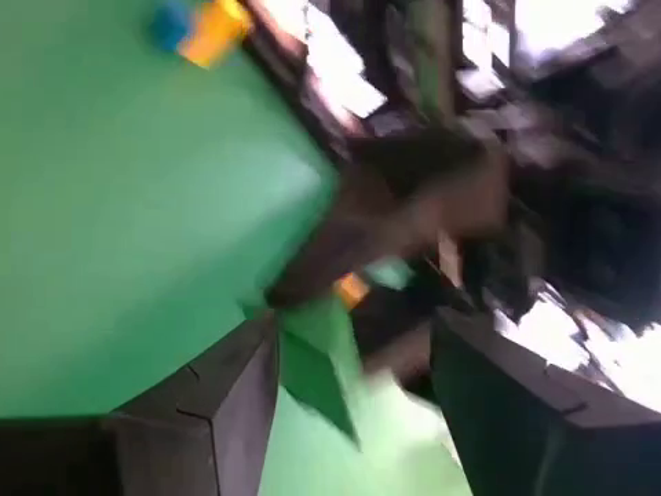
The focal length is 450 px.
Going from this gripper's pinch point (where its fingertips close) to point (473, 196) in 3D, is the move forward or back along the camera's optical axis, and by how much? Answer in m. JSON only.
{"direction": "forward", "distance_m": 0.030}

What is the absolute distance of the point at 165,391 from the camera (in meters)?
0.06

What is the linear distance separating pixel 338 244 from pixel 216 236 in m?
0.23

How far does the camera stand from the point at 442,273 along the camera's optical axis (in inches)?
6.87

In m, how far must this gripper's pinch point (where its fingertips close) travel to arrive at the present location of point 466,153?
0.06

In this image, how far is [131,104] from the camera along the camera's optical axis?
318 millimetres

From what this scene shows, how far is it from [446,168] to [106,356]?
0.19 metres

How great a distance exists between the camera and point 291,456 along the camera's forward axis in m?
0.29

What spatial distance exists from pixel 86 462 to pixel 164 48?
1.343 feet

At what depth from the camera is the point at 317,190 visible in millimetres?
495

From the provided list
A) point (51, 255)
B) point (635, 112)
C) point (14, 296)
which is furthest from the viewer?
point (51, 255)

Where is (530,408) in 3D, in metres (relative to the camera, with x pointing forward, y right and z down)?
(0.064, 0.029, 0.023)

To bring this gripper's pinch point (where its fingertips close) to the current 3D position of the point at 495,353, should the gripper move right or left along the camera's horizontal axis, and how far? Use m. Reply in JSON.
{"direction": "right", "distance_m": 0.021}

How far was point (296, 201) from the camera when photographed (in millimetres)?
448

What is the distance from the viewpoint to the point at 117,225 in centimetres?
26.3

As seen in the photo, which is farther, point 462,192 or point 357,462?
point 357,462

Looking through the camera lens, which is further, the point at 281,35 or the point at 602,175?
the point at 281,35

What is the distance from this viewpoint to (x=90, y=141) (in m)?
0.27

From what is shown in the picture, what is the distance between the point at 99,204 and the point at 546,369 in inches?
10.12

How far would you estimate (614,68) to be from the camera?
18.5cm

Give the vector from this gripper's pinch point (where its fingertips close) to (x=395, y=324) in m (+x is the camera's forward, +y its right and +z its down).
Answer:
(0.045, 0.015, 0.008)

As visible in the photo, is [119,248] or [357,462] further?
[357,462]

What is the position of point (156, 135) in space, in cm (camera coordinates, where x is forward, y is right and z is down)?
(32.4, -12.8, -8.3)

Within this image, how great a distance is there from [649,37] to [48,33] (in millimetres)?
333

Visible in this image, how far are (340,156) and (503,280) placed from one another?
40.5 cm

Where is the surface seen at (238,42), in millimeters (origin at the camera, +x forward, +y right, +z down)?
(499, -103, -232)

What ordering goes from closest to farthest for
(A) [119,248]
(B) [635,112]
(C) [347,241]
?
(C) [347,241], (B) [635,112], (A) [119,248]
